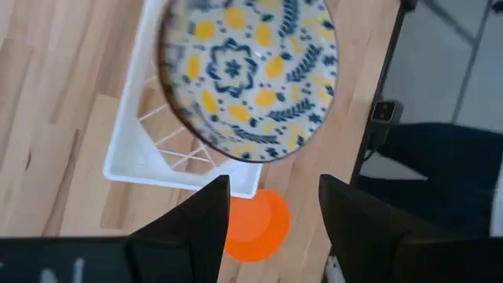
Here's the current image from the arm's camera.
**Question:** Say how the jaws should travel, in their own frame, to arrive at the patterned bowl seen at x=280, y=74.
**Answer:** 0.4 inches right, 1.5 inches up, 4.1 inches forward

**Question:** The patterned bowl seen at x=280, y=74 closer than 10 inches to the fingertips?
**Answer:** yes

